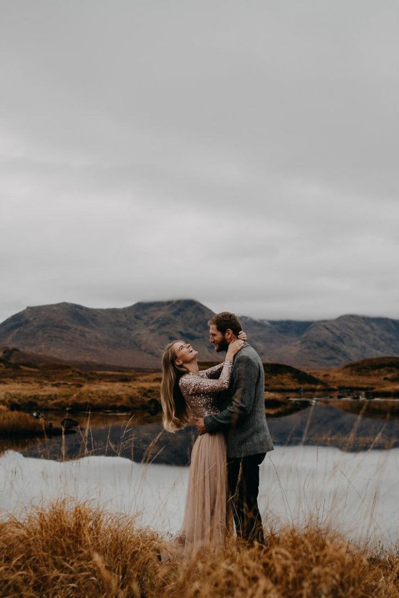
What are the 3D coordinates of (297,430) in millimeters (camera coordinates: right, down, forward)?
(4698, 6268, 25859)

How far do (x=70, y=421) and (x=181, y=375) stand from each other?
72.1 ft

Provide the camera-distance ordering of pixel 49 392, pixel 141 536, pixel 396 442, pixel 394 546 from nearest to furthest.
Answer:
pixel 141 536 → pixel 394 546 → pixel 396 442 → pixel 49 392

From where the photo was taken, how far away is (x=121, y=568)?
448cm

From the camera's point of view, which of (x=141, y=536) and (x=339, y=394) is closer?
(x=141, y=536)

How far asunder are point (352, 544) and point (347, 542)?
68 centimetres

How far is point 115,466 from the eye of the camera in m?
16.3

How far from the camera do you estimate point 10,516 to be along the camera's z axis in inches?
213

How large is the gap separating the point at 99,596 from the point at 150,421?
25191mm

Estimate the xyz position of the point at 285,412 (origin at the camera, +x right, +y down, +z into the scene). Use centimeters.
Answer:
(585, 772, 3691)

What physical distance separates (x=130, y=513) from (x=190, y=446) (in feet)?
37.1

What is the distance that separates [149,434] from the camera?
74.7ft

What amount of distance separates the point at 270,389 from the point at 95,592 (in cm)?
6077

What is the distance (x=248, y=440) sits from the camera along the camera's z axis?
5691mm

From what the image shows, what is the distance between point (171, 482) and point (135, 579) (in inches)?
337

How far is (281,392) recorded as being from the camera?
206 feet

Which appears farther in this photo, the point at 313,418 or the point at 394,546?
the point at 313,418

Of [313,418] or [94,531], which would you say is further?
[313,418]

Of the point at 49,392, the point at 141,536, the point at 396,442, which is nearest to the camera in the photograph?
the point at 141,536

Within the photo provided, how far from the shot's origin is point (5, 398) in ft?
116

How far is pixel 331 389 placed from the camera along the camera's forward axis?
71.6 meters

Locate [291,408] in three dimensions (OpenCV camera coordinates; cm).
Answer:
(676, 810, 3988)

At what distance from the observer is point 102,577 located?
425 cm
